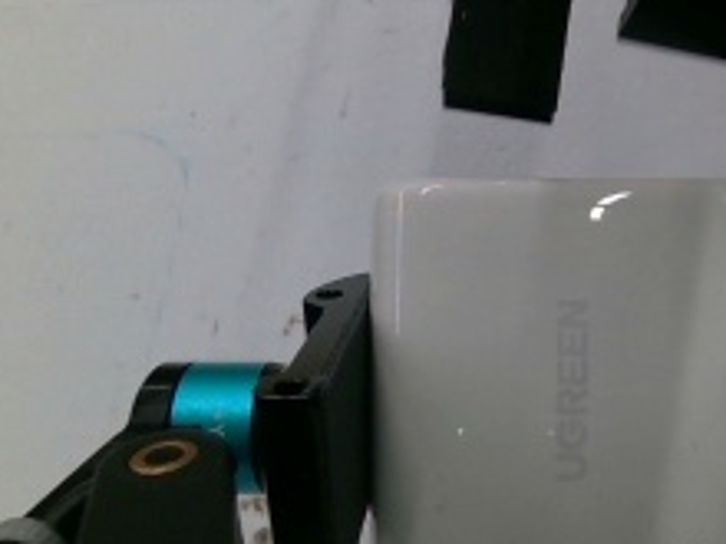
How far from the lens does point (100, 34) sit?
0.368m

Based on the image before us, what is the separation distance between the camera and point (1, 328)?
32.0cm

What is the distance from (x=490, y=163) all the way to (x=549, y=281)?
20.4 cm

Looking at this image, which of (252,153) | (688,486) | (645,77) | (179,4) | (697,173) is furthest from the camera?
(179,4)

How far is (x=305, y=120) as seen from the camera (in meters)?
0.316

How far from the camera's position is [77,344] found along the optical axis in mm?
307

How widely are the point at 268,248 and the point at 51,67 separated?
0.153 m

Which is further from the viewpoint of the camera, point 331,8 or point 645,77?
point 331,8

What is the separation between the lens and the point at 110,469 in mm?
72

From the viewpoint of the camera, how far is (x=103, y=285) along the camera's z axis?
1.032 ft

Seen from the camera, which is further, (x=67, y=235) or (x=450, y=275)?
(x=67, y=235)

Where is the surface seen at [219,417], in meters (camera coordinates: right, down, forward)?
(-0.016, 0.017, 0.084)

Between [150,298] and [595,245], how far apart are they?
247 mm

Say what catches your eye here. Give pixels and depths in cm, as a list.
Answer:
- white charger (562,397): 8.4 cm

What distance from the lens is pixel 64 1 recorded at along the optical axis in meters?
0.383

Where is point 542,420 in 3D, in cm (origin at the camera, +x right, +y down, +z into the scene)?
(2.2, 1.8, 8.4)

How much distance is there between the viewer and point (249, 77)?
334 mm
